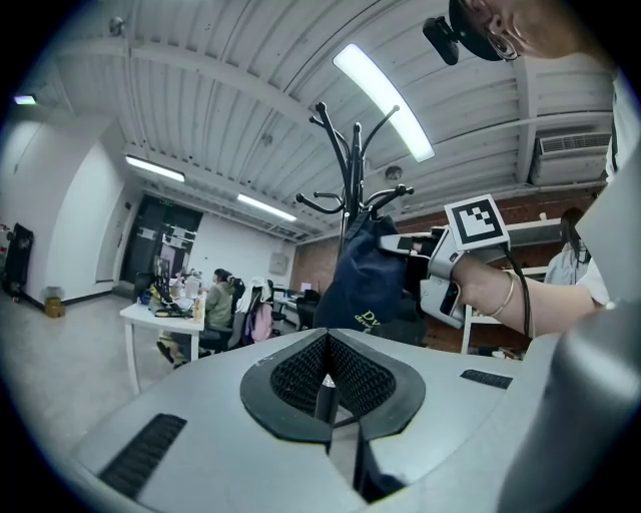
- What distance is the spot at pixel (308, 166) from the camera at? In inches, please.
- 83.0 inches or so.
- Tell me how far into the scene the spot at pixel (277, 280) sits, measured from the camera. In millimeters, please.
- That's 4618 millimeters.
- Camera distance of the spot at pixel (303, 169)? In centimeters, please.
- Roughly 218.9 centimeters from the viewpoint.
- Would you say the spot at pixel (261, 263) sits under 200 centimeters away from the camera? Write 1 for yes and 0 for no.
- 0
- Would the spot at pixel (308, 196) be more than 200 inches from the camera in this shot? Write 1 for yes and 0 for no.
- 0
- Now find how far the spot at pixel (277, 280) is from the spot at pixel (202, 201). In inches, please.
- Roughly 121.2 inches.
